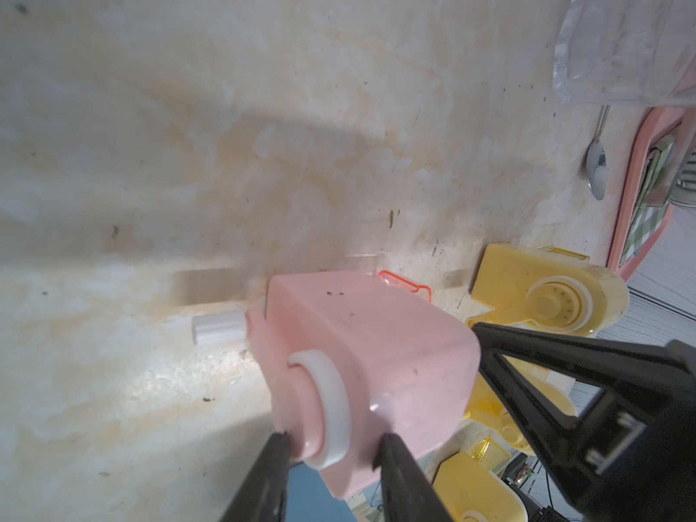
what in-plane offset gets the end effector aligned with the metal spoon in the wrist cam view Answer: right: 267 mm, then up: 52 mm
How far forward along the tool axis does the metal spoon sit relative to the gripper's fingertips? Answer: 238 mm
